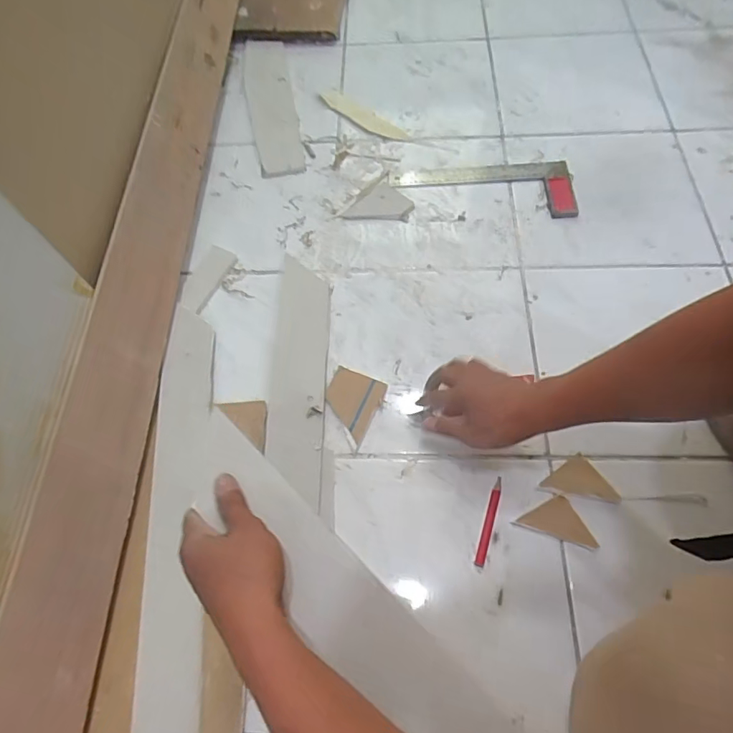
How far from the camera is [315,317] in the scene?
0.75 meters

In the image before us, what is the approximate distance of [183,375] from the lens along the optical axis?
68.8cm

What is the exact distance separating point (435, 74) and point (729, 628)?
39.16 inches

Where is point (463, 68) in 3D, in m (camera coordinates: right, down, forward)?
(0.182, -0.559, 0.963)

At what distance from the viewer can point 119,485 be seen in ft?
2.00

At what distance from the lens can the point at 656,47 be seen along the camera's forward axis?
1.01 metres

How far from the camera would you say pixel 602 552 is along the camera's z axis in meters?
0.58

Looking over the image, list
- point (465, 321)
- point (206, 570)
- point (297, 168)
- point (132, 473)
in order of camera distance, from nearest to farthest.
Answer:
point (206, 570)
point (132, 473)
point (465, 321)
point (297, 168)

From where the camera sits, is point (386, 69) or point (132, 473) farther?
point (386, 69)

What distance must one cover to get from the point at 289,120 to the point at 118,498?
2.309 ft

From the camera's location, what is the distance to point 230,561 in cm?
36.3

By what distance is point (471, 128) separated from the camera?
0.91 meters

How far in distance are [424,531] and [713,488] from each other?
0.35 meters

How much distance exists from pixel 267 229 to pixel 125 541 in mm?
499

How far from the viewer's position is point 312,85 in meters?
0.97

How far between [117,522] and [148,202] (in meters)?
0.46

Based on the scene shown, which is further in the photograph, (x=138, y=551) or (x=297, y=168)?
(x=297, y=168)

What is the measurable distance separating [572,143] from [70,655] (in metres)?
1.02

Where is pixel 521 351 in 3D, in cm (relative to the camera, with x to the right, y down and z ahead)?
(20.9, -2.1, 69.2)

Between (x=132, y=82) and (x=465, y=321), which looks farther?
(x=132, y=82)

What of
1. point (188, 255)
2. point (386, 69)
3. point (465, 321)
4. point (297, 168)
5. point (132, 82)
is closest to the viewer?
point (465, 321)

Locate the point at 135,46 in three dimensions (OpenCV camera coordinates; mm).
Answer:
(-549, -760, 1222)

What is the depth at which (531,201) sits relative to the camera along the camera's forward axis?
2.695 ft
